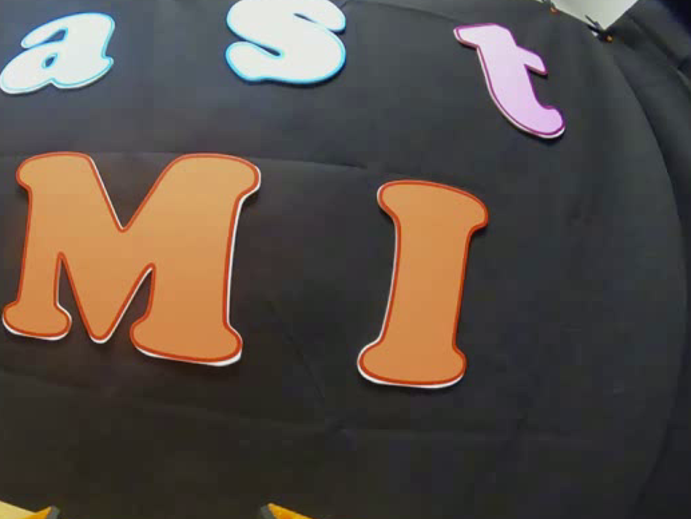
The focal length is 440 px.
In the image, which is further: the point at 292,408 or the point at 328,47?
the point at 328,47

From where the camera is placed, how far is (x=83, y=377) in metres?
0.53

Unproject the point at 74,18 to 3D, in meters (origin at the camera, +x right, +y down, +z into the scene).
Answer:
(-0.440, -0.574, 0.610)

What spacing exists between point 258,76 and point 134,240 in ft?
1.15

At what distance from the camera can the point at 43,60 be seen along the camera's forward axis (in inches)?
23.11

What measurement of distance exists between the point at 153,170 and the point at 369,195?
31.0cm

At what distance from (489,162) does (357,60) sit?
26.6 cm

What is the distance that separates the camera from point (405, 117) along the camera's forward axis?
0.64 metres

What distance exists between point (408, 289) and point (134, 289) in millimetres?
386

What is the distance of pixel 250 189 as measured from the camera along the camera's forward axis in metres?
0.59

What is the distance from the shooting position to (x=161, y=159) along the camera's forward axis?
0.57m

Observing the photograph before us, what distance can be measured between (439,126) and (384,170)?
0.14 meters

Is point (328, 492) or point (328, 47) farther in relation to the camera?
point (328, 47)

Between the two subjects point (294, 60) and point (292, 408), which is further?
point (294, 60)

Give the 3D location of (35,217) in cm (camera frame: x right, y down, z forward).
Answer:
(-45.7, -9.1, 53.5)

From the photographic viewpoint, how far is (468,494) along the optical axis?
611 millimetres

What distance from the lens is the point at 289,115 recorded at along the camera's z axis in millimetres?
618

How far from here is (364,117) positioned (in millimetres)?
633

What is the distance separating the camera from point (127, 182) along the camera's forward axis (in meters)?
0.56

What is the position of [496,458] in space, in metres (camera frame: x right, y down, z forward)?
(0.284, 0.335, 0.622)

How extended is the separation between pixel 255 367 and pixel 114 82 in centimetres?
56.1
